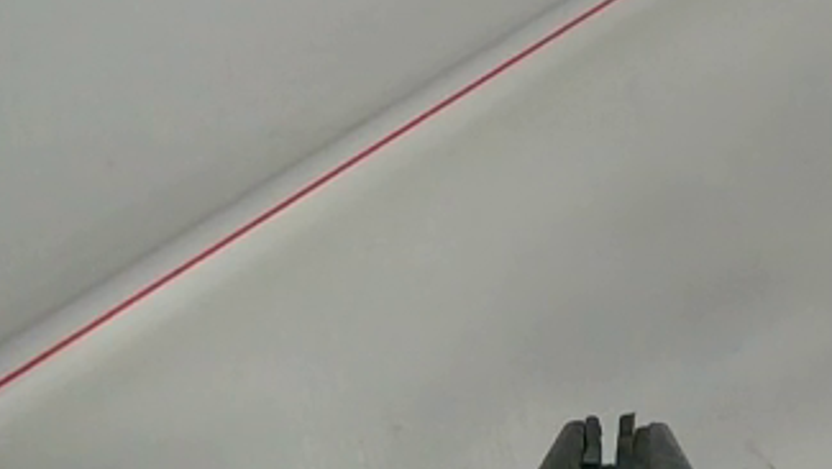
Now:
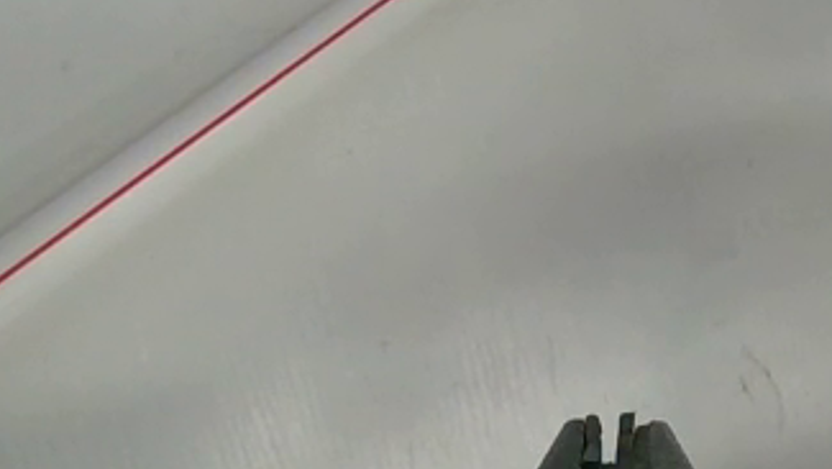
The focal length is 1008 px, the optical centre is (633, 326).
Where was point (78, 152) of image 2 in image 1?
[117, 240]
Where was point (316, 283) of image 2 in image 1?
[333, 368]
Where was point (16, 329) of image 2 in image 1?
[48, 405]
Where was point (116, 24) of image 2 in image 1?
[160, 122]
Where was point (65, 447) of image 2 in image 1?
out of view
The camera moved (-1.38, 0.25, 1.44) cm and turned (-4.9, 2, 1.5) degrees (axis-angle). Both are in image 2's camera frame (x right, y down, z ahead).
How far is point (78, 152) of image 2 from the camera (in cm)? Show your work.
In image 1: (117, 240)
Lens distortion: small
Corrected for the turn = (117, 240) rotated by (4.9, -2, -1.5) degrees = (63, 164)
Parallax in x = 63 - 78 = -15 px
Pixels from centre = 63 - 633 = -570 px
Depth = (focal length * move right - pixels from centre * move ahead) / parallax = (1008 * (-1.38) - (-570) * 1.44) / (-15) = (-1391.04 - (-820.8)) / (-15) = -570.24 / (-15) = 38.0 cm
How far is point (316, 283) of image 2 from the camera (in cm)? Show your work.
In image 1: (333, 368)
Lens distortion: small
Corrected for the turn = (333, 368) rotated by (4.9, -2, -1.5) degrees = (294, 290)
Parallax in x = 294 - 316 = -22 px
Pixels from centre = 294 - 633 = -339 px
Depth = (focal length * move right - pixels from centre * move ahead) / parallax = (1008 * (-1.38) - (-339) * 1.44) / (-22) = (-1391.04 - (-488.16)) / (-22) = -902.88 / (-22) = 41.0 cm
